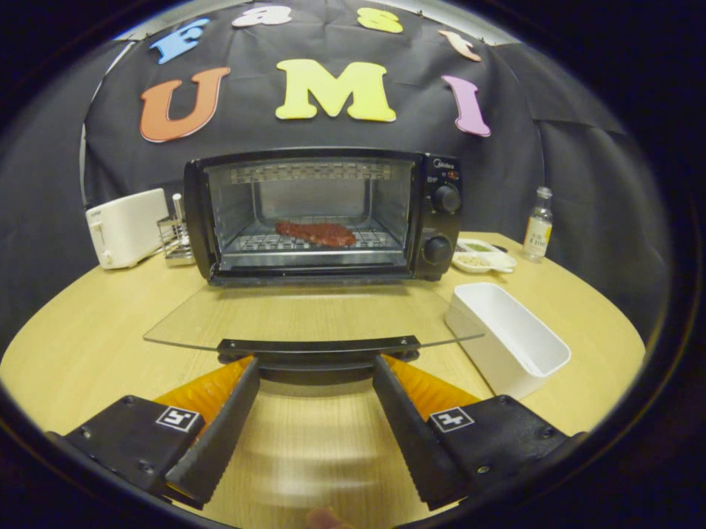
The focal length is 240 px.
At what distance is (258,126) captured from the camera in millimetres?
506

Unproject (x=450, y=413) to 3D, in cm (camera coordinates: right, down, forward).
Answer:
(4.1, 6.4, 7.0)

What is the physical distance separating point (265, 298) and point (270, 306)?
0.017m

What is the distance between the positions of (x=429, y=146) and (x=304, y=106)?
1.249ft

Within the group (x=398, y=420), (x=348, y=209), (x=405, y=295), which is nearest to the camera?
(x=398, y=420)

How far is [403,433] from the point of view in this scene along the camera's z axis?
79mm

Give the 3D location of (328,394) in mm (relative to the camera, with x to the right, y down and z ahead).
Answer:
(-15, 114, 158)

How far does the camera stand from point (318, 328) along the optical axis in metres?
0.233

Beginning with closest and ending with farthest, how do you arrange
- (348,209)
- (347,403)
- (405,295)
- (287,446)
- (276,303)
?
(287,446) → (347,403) → (276,303) → (405,295) → (348,209)

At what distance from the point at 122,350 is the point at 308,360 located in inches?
8.67

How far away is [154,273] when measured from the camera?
32.3cm

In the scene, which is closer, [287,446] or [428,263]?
[287,446]

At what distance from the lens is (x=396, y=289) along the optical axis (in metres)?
0.313

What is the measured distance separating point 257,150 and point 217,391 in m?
0.262

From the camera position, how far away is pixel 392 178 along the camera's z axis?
33.3cm

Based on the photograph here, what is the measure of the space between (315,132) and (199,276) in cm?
50.7

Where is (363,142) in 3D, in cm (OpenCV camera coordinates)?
(4.1, -38.3, 58.4)

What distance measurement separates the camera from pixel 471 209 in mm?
729

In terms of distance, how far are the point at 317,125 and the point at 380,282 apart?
1.723 ft

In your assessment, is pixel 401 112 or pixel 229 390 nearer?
pixel 229 390

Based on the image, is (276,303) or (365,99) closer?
(276,303)

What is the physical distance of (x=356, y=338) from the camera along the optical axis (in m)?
0.224

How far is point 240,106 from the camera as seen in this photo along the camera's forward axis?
0.468 metres
